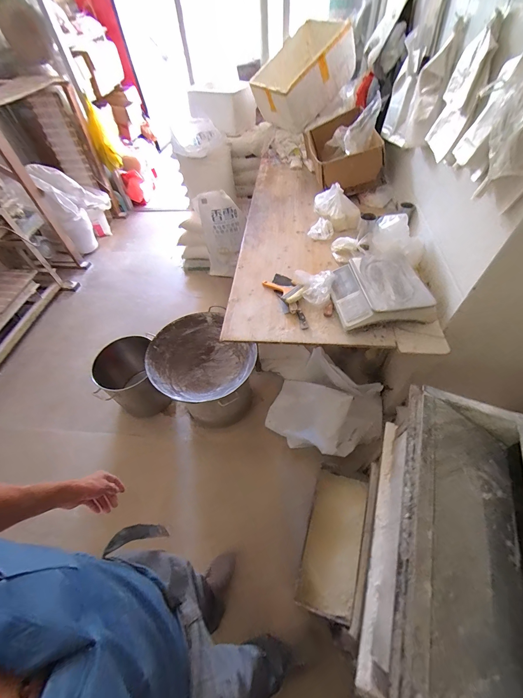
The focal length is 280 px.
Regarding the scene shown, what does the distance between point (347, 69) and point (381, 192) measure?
4.087 feet

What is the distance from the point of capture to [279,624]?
101.7cm

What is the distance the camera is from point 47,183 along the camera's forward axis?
2.151 meters

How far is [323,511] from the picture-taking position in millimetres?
1243

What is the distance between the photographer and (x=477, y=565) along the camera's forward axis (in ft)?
1.915

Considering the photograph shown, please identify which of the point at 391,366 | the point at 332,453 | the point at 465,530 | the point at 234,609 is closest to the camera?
the point at 465,530

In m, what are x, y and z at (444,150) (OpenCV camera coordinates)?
(0.687, -0.745, 1.055)

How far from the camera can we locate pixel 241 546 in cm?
122.7

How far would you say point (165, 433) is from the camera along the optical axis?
5.291 ft

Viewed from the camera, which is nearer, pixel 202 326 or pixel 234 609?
pixel 234 609

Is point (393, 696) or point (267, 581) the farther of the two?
point (267, 581)

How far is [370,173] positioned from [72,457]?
2.369 metres

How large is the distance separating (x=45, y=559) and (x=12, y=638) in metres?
0.082

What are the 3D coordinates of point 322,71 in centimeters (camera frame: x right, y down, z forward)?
(41.8, -190.6, 193.0)

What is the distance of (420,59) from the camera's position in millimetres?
1291

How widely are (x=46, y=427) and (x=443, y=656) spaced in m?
1.986

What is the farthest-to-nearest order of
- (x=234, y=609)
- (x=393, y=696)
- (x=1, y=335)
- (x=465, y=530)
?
(x=1, y=335), (x=234, y=609), (x=465, y=530), (x=393, y=696)

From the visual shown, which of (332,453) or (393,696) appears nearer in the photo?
(393,696)

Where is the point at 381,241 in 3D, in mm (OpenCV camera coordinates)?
(543, -485, 1268)

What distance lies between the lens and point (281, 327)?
3.507ft

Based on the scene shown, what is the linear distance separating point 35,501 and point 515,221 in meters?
1.299

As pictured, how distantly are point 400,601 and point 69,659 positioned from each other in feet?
1.902

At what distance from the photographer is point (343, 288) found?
1.107m
